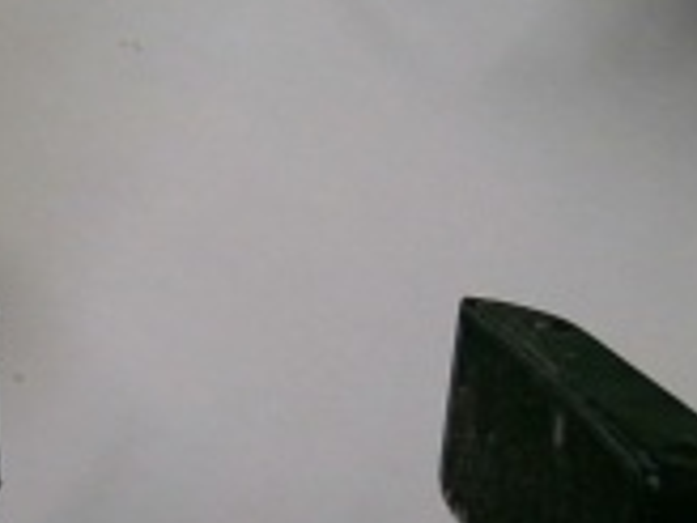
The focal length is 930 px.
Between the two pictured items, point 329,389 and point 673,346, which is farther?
point 673,346

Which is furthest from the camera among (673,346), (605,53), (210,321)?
(605,53)

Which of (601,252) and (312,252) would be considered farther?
(601,252)

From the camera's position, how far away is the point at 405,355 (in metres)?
0.234

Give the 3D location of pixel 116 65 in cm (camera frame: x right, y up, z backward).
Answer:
(-5.9, 5.1, -23.6)

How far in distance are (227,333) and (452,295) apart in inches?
2.69

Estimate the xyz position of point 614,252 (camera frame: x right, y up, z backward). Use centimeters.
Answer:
(7.4, 0.2, -29.4)

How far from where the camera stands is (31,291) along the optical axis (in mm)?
189

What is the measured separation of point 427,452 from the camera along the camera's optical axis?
0.221 metres

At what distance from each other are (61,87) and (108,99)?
1.2cm

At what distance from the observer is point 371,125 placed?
271 millimetres

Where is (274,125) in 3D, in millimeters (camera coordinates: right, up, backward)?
(-21, 36, -252)

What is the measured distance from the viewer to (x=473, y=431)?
10.4cm

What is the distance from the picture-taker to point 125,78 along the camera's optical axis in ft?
0.771

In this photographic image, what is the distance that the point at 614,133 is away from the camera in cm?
32.5

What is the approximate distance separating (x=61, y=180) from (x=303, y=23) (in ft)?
0.334

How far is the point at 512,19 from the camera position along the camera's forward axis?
0.332 m

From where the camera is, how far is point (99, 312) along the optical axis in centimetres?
19.5

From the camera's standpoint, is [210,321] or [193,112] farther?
[193,112]

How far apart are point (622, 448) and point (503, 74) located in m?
0.246

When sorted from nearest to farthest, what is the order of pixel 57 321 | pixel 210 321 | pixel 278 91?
pixel 57 321 < pixel 210 321 < pixel 278 91

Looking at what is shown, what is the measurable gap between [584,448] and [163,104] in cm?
17.6

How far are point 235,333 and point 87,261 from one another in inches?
1.48
